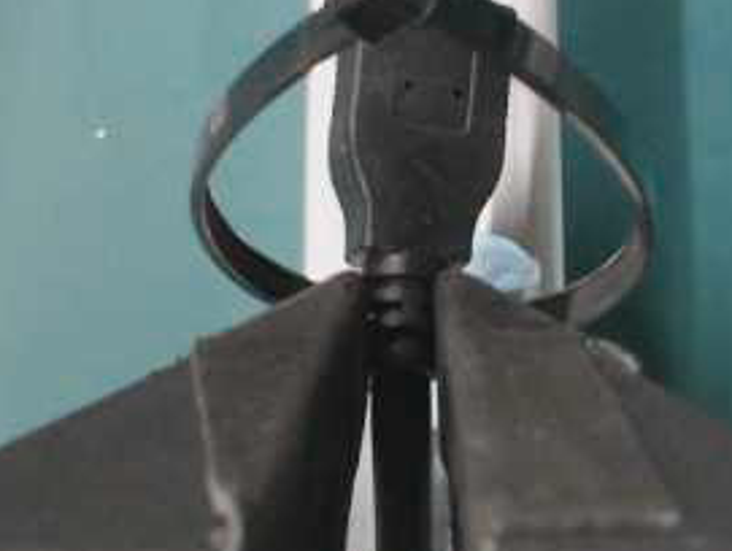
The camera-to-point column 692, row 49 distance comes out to 0.24 m.
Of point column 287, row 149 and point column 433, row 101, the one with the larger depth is point column 287, row 149.
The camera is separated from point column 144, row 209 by 0.23 m.
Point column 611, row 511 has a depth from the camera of 0.08 m.
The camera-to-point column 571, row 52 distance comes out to 0.24 m.
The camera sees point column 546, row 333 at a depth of 0.13 m.
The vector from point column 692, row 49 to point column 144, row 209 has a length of 0.08 m.
